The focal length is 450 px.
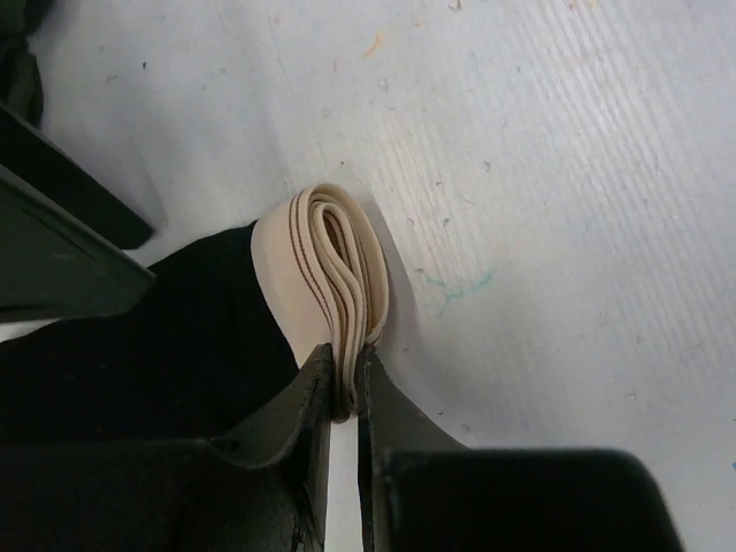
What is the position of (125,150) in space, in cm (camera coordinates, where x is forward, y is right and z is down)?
(20.9, -11.7, -6.1)

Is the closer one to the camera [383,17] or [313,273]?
[313,273]

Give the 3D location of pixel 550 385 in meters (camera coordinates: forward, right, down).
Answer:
(0.155, 0.061, 0.037)

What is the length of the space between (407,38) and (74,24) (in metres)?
0.169

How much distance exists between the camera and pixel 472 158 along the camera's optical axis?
6.22 inches

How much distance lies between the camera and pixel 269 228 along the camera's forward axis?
15.3cm

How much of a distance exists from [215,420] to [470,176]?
14.0cm

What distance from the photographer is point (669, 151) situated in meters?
0.138

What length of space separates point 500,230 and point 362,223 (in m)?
0.048

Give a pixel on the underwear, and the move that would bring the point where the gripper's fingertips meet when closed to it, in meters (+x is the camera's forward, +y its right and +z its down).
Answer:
(171,345), offset (0.042, -0.079, 0.004)

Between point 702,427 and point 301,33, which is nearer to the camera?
point 702,427

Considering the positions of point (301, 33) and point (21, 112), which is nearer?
point (301, 33)

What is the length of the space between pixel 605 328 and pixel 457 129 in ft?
0.278

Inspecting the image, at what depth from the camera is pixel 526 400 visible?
0.158m

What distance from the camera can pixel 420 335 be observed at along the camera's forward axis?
169mm

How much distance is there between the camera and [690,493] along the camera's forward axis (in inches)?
5.61

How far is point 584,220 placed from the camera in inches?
5.80

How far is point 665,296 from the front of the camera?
14.1cm
